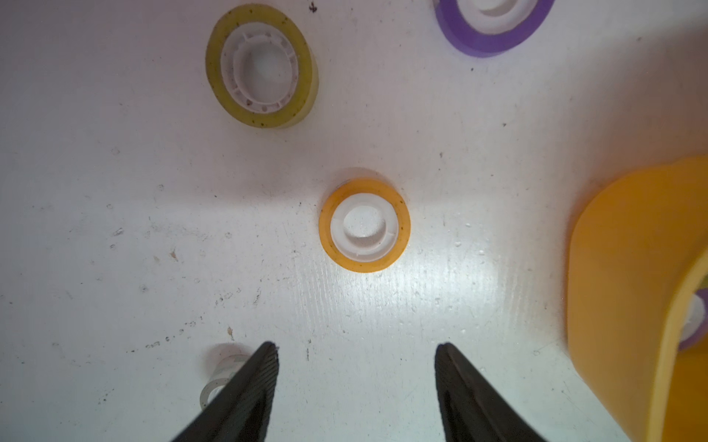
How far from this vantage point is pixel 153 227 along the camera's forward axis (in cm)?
15.5

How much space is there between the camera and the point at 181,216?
15.2cm

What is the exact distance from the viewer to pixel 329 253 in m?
0.149

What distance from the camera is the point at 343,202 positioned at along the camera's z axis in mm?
141

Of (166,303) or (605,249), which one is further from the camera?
(166,303)

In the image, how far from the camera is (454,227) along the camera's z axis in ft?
0.495

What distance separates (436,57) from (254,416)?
0.162m

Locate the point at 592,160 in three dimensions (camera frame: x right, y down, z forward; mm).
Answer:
(134, -30, 138)

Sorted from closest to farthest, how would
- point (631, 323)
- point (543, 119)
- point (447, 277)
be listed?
point (631, 323)
point (543, 119)
point (447, 277)

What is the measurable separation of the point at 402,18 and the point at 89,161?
190 millimetres

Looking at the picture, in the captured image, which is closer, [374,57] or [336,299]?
[374,57]

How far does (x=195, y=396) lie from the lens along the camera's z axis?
19.3 cm

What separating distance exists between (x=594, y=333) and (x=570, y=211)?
0.063 metres

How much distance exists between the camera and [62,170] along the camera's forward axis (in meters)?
0.146

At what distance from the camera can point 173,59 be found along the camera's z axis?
0.129 m

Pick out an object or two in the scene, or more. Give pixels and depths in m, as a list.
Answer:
- orange roll [364, 226]: 0.151 m

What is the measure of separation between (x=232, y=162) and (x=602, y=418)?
32.0 cm

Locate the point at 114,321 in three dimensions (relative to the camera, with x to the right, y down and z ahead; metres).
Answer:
(-0.170, 0.069, 0.175)
